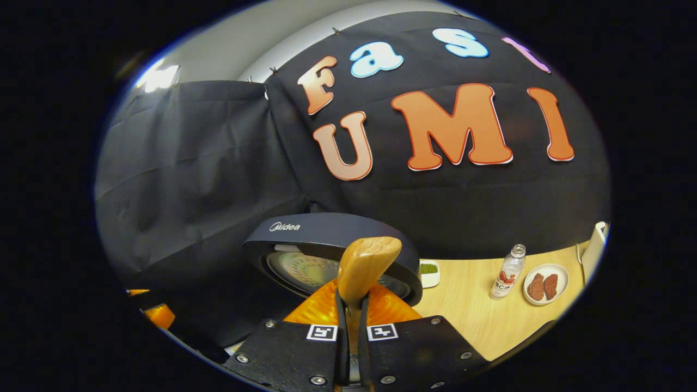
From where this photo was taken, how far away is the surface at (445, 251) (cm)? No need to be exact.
61 cm
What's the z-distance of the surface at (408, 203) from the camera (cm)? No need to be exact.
65 cm
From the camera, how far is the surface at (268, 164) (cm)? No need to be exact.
102 cm
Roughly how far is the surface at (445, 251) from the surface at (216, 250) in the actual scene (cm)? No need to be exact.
101 cm
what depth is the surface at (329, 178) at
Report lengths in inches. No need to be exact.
36 in
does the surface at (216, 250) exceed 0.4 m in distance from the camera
Yes
